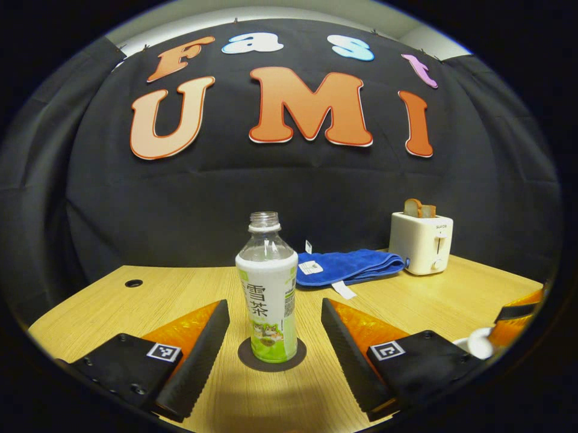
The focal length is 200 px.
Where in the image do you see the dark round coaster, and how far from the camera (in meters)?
(246, 361), 0.186 meters

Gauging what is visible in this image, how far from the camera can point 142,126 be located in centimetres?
42.1

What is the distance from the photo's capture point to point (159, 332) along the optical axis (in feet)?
0.256

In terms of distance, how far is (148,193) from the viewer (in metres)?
0.453

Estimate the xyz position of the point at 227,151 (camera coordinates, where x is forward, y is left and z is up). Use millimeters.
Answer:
(468, 160, 199)

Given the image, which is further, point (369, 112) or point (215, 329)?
point (369, 112)

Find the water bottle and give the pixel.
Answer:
(267, 288)

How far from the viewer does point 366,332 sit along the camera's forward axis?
9.2 cm

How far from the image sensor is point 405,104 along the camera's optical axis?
0.493 meters

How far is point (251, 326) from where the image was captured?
176mm

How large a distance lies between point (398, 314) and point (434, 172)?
24.69 inches

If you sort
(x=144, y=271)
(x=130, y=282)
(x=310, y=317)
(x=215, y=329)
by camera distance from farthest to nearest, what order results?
1. (x=144, y=271)
2. (x=130, y=282)
3. (x=310, y=317)
4. (x=215, y=329)

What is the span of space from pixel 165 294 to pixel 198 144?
45.5 centimetres

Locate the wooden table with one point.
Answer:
(430, 300)

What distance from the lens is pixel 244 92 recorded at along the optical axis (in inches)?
17.64

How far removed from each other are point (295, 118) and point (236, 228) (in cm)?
38.8

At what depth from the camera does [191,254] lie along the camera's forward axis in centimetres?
52.3

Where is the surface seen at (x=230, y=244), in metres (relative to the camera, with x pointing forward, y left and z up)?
(0.536, 0.168, -0.093)

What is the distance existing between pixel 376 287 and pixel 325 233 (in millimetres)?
239
